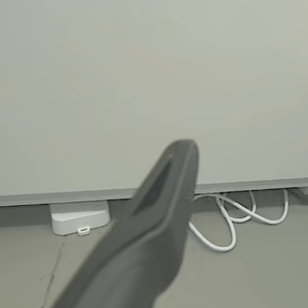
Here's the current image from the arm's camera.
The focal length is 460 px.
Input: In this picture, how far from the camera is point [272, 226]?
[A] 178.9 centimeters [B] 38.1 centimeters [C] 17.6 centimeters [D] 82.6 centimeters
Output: [D]
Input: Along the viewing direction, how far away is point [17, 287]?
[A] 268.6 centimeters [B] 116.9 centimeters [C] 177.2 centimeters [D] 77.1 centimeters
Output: [D]
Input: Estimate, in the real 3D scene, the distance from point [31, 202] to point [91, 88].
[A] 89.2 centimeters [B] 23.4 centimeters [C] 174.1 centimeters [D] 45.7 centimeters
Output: [B]
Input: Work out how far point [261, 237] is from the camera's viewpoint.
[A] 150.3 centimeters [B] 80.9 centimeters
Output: [B]
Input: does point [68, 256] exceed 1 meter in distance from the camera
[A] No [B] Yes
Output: [A]
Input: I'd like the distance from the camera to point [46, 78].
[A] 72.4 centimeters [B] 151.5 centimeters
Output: [A]
